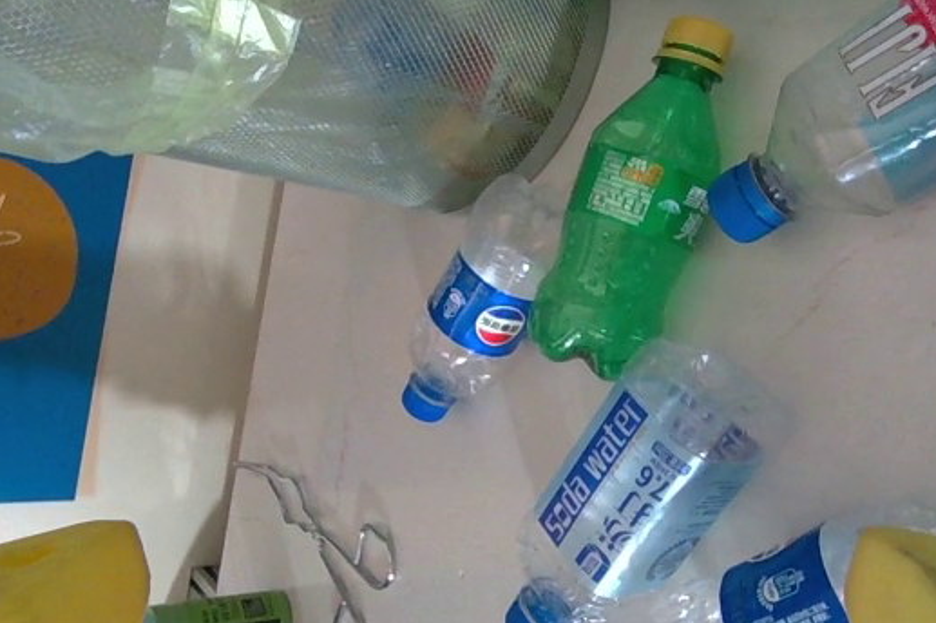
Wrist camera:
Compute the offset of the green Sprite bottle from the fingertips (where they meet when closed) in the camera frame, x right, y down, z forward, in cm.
(6.2, -7.4, 20.5)
